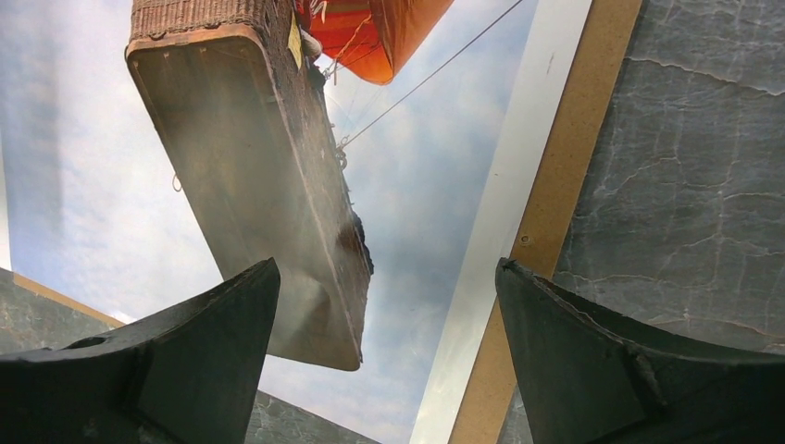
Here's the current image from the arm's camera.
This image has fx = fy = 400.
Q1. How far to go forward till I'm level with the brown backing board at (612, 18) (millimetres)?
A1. The forward distance from the fingertips along the gripper's pointing direction to the brown backing board at (612, 18) is 50 millimetres.

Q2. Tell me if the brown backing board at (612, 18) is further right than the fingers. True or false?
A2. True.

